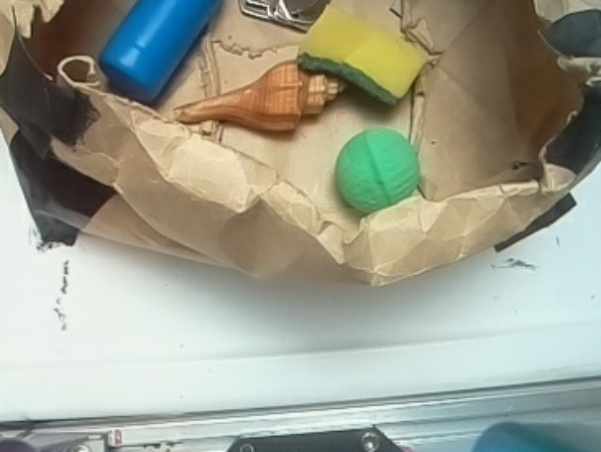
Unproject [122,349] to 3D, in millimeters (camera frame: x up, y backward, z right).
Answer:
(-66, -282, -96)

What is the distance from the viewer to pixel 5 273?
0.28 metres

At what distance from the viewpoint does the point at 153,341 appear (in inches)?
11.15

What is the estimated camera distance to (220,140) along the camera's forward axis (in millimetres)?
290

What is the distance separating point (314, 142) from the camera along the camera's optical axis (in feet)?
0.97

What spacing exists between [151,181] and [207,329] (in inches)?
5.31

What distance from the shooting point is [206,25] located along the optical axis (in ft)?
0.97

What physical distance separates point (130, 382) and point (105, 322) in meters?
0.04

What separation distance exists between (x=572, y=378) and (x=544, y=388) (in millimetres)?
17

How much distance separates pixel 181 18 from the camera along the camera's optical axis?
0.27 meters

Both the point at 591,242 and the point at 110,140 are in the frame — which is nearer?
the point at 110,140

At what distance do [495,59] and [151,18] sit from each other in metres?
0.18

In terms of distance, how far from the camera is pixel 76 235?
0.29 metres

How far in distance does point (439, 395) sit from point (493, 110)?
153 mm

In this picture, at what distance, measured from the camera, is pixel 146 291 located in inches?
11.29

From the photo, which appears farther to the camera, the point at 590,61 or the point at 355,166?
the point at 355,166

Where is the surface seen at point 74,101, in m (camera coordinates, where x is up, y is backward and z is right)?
(0.038, -0.160, -0.067)

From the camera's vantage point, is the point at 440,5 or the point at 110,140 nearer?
the point at 110,140

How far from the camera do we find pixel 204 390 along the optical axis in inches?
11.06

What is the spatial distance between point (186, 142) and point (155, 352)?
6.12 inches

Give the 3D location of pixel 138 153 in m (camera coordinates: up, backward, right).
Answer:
(0.022, -0.165, -0.049)
